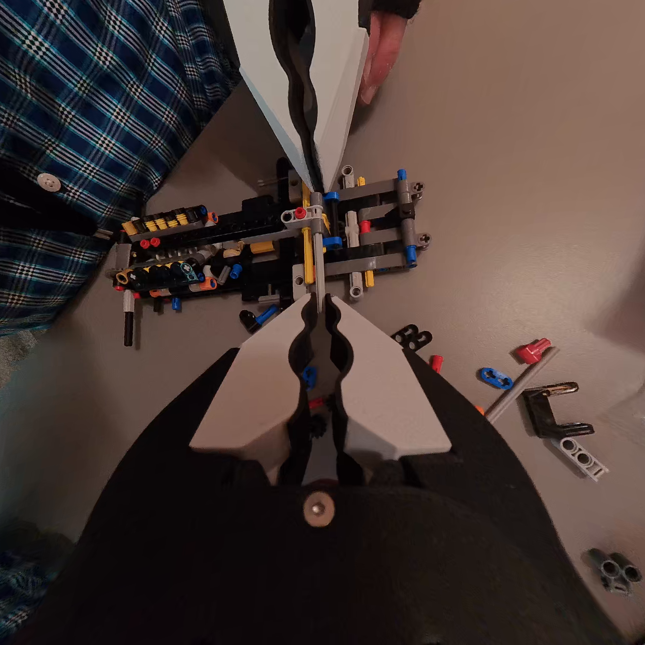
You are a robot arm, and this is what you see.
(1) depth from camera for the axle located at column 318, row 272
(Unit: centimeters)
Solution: The estimated depth of the axle located at column 318, row 272 from the camera is 14.6 cm.
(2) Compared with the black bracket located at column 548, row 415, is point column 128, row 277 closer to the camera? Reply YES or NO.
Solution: NO
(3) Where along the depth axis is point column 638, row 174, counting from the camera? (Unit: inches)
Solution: The z-distance from the camera to point column 638, row 174 is 5.6 in.
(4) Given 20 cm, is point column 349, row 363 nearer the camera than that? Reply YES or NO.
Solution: YES
